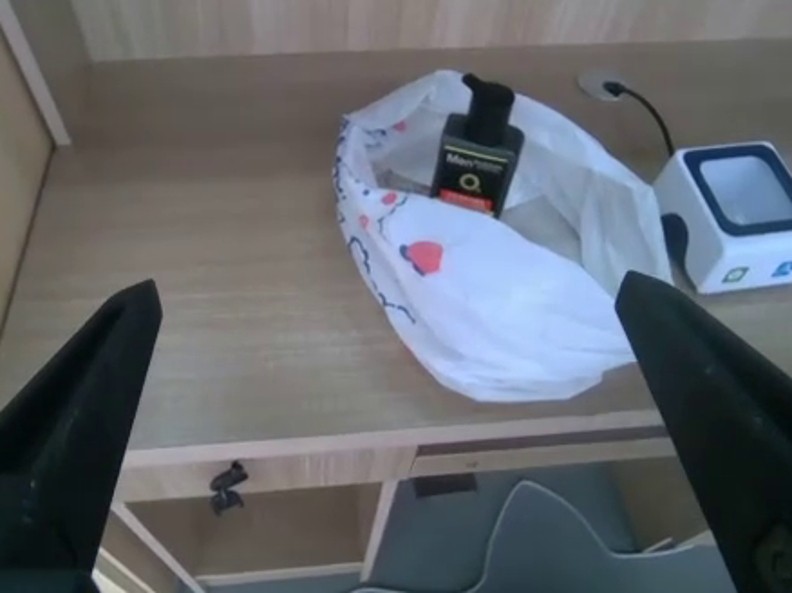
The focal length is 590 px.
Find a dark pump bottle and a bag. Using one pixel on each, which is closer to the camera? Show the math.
Dark pump bottle: at (481, 141), depth ≈ 44.7 cm
Bag: at (498, 308), depth ≈ 37.4 cm
Depths: 37.4 < 44.7
Answer: bag
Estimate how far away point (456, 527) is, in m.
1.080
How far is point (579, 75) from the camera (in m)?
0.667
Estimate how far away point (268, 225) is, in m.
0.528
